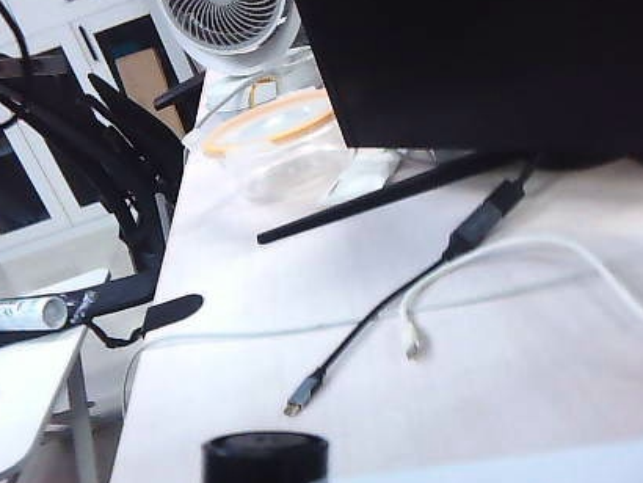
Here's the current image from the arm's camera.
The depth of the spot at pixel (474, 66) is 0.521 m.
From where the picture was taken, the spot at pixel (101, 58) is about 3.208 m away.
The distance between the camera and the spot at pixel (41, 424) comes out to 1.228 m.
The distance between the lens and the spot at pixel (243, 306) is 0.562 m.
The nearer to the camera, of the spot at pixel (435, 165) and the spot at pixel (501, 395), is the spot at pixel (501, 395).
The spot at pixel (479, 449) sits 0.346 m from the camera.
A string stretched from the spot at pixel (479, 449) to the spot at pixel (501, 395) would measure 0.039 m.
